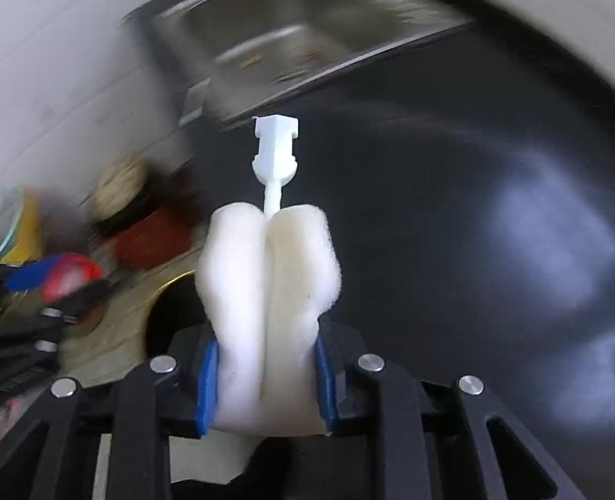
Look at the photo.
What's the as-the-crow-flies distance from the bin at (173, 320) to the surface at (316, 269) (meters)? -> Around 0.600 m.
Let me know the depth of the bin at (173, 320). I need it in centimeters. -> Around 62.3 cm.
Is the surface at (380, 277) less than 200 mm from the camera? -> No.
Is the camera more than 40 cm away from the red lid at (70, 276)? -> No.
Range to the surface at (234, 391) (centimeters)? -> Around 9.5 cm.
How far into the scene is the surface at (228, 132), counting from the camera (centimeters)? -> Around 33.8 cm.
